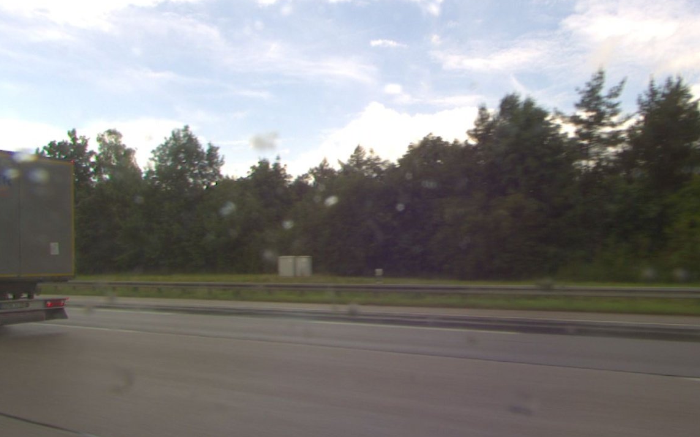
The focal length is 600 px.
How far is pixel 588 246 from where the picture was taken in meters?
33.3

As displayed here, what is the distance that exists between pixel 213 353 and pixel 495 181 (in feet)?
99.3

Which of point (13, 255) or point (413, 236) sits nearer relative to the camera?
point (13, 255)

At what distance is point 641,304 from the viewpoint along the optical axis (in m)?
21.7

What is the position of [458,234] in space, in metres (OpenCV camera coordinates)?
(6.23, 0.84, 34.05)

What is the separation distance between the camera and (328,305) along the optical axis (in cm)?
2228

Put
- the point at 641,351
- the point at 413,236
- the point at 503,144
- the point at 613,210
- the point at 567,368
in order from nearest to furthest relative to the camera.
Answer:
the point at 567,368 → the point at 641,351 → the point at 613,210 → the point at 503,144 → the point at 413,236

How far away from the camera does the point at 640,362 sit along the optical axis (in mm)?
8718

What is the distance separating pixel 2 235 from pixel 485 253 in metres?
23.6

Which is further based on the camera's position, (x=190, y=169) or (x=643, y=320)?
(x=190, y=169)

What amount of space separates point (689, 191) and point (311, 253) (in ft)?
76.9

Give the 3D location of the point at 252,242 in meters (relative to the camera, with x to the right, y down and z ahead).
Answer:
(-7.01, 1.69, 44.77)

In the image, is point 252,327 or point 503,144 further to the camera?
point 503,144

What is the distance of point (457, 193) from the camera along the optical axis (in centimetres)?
3902

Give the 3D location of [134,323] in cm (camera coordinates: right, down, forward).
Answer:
(-545, 260, 1579)

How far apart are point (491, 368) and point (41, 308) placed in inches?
410

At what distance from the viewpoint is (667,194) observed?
3147cm

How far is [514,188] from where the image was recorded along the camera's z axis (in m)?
34.0

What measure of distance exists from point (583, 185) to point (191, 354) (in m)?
32.0

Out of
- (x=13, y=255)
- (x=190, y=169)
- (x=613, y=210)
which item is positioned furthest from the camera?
(x=190, y=169)

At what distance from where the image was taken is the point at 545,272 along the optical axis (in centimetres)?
3123

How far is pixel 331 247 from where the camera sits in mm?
38782

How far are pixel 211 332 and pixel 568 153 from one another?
987 inches
